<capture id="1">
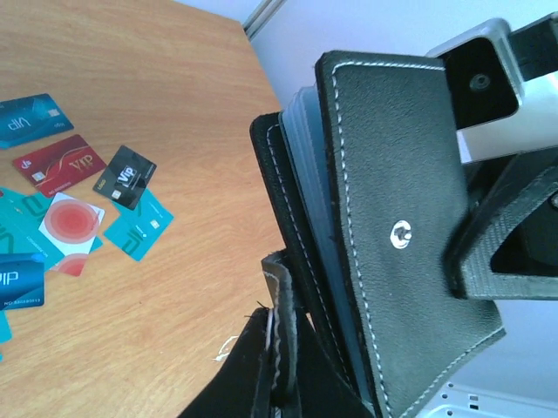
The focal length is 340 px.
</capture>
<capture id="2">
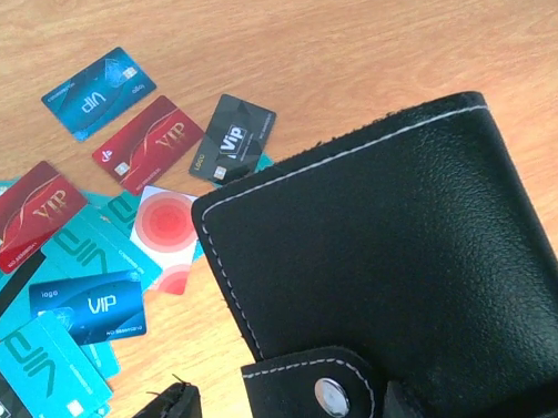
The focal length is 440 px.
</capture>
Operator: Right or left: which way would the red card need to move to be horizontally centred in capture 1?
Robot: right
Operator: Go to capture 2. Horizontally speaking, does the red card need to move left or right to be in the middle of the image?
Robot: right
